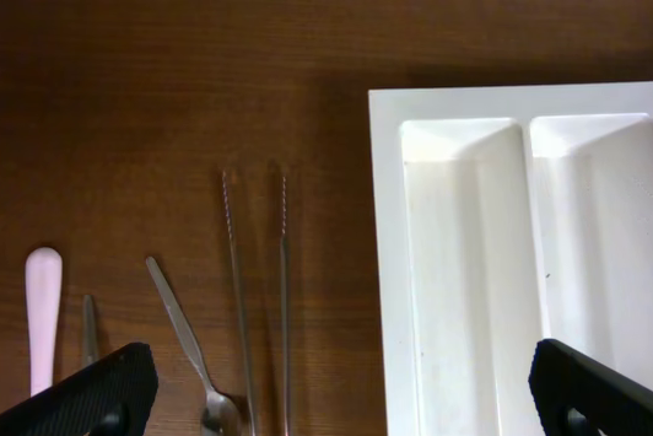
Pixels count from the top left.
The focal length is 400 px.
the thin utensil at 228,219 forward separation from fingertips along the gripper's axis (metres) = 0.176
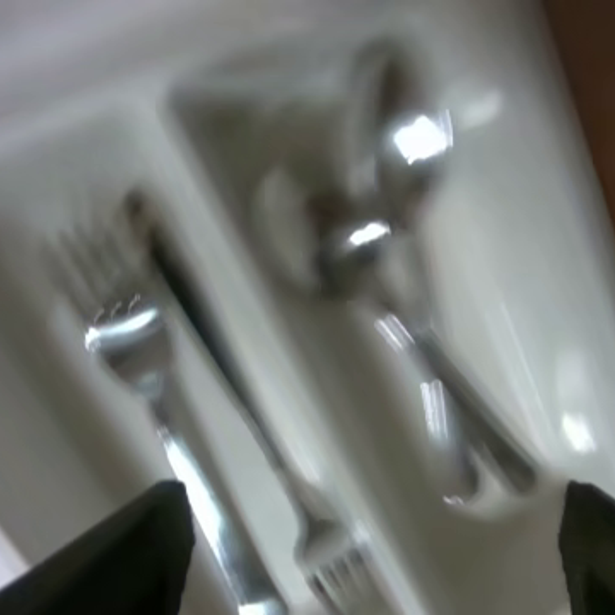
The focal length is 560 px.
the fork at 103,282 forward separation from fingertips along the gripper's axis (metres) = 0.118
